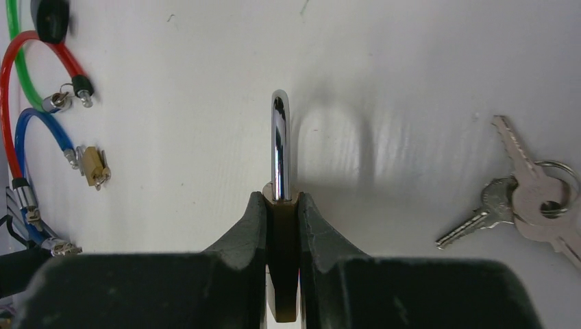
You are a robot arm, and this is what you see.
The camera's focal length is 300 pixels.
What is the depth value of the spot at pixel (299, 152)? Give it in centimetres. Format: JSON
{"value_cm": 17.5}

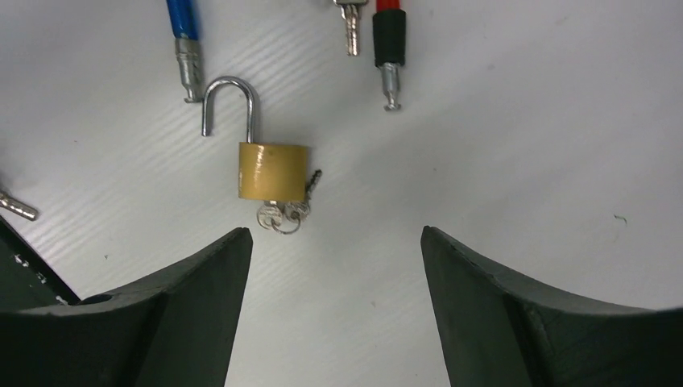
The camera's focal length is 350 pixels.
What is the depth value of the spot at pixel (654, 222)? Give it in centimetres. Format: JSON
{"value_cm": 21.2}

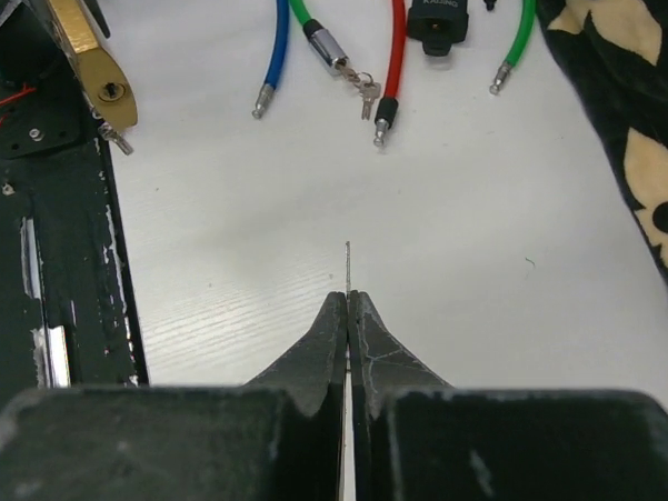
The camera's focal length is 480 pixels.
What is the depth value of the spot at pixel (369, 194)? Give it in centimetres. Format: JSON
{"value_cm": 40.1}

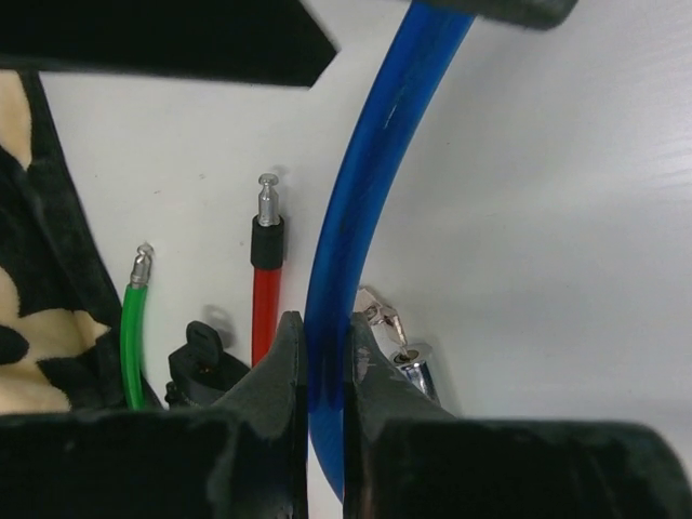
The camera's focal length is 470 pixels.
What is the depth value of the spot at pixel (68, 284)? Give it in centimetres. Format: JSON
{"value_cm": 32.9}

